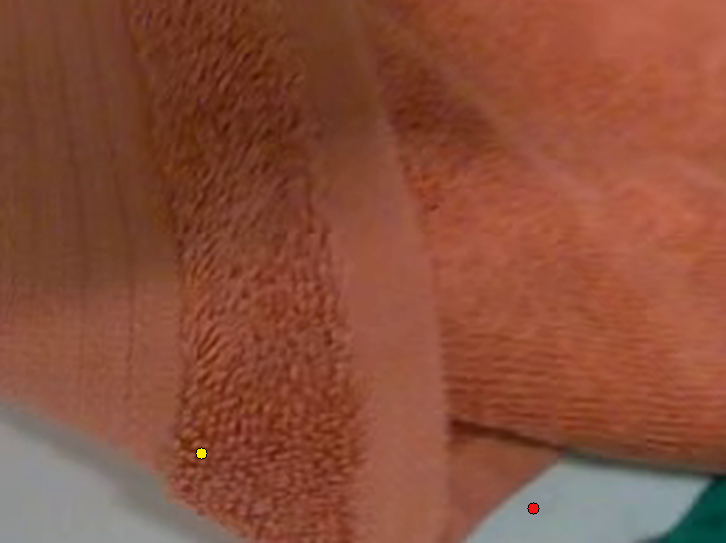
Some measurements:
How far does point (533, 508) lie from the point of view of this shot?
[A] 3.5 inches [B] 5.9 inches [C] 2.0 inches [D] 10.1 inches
D
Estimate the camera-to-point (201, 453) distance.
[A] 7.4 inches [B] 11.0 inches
A
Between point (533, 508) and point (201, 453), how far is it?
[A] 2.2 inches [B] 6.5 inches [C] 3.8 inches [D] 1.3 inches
C
